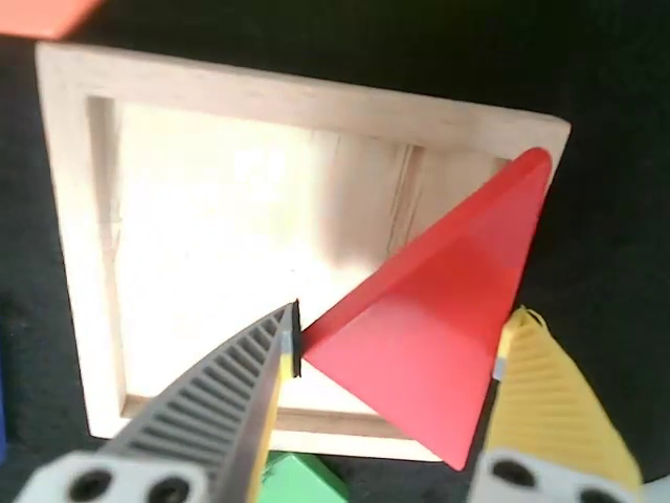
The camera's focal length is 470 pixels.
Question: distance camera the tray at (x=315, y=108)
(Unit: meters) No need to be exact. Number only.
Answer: 0.11

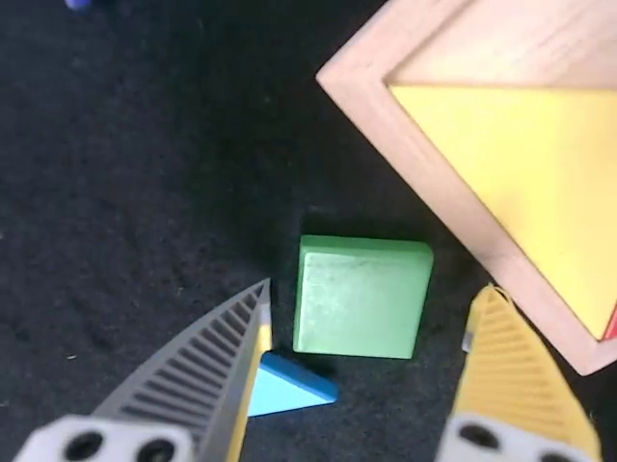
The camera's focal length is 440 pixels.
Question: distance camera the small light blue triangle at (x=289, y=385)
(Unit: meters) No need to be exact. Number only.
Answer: 0.13

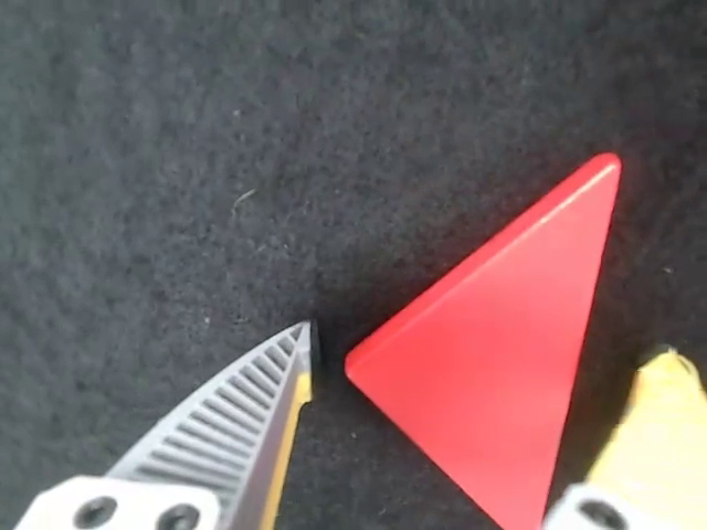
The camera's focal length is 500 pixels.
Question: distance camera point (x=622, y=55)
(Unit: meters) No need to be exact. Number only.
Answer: 0.10

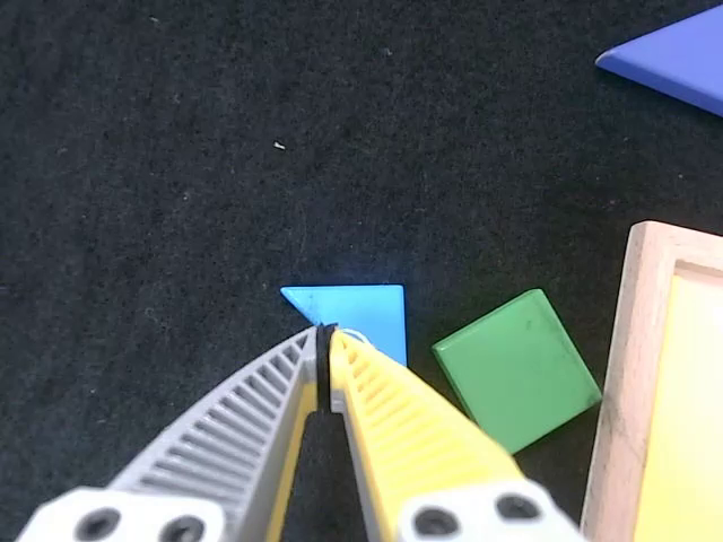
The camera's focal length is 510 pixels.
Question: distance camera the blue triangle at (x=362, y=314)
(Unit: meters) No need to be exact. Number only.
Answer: 0.14

